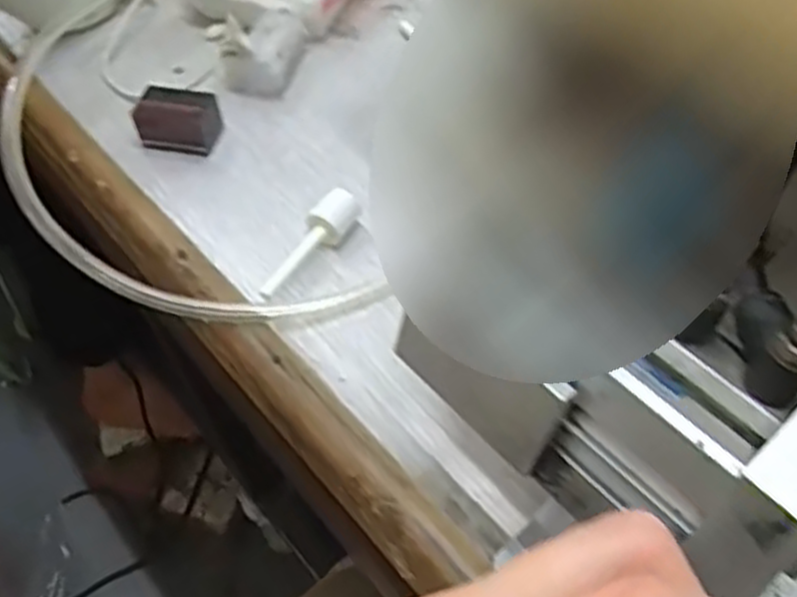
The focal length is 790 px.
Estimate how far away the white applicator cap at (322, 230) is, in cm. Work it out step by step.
Endpoints: (342, 187), (267, 298)
Real span ~ 6.0 cm
Span in the image = sqrt((342 - 267)**2 + (298 - 187)**2) = 134 px
Depth = focal length * real span / span in the image = 790 * 6.0 / 134 = 35.4 cm
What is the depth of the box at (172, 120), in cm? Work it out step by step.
Endpoints: (132, 120), (222, 120)
Real span ~ 4.6 cm
Span in the image = 222 - 132 = 90 px
Depth = focal length * real span / span in the image = 790 * 4.6 / 90 = 40.4 cm
